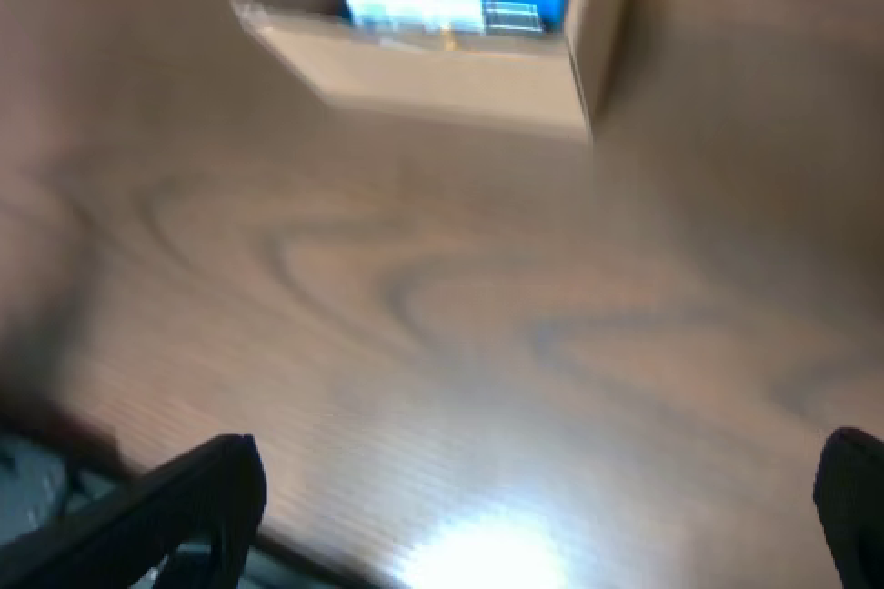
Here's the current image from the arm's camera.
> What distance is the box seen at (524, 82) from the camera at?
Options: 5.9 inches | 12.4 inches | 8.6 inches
12.4 inches
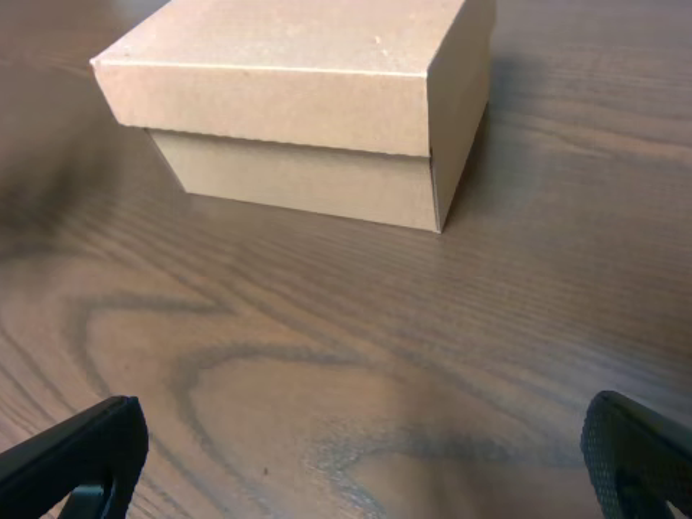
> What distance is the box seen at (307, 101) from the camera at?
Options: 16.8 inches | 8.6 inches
8.6 inches
